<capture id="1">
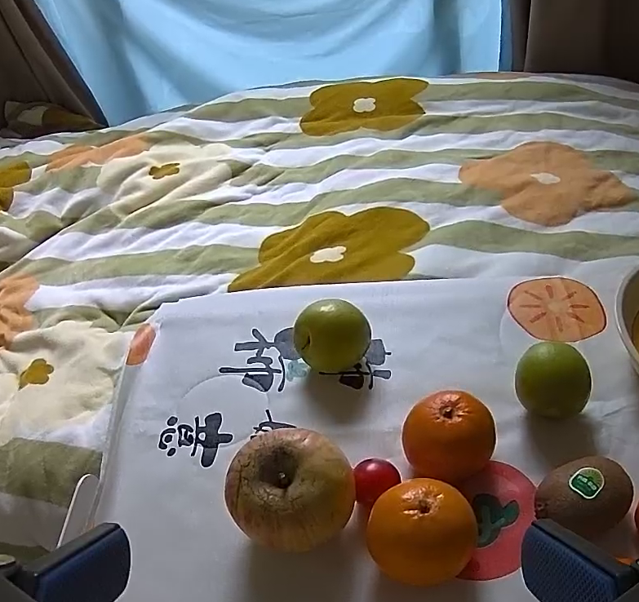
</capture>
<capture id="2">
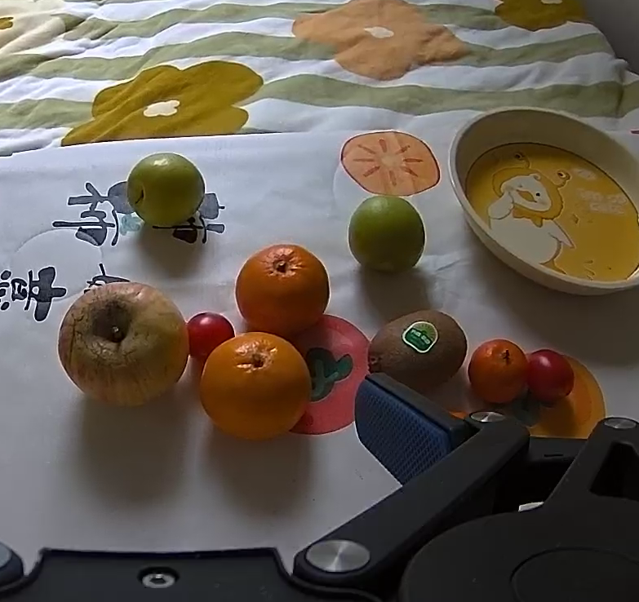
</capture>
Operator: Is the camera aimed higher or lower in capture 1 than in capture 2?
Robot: higher
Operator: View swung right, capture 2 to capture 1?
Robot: no
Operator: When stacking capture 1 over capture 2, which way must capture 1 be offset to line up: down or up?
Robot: up
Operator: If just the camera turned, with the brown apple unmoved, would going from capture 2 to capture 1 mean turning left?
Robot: yes
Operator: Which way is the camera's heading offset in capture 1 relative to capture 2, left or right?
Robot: left
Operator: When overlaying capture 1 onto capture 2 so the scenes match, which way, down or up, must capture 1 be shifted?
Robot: up
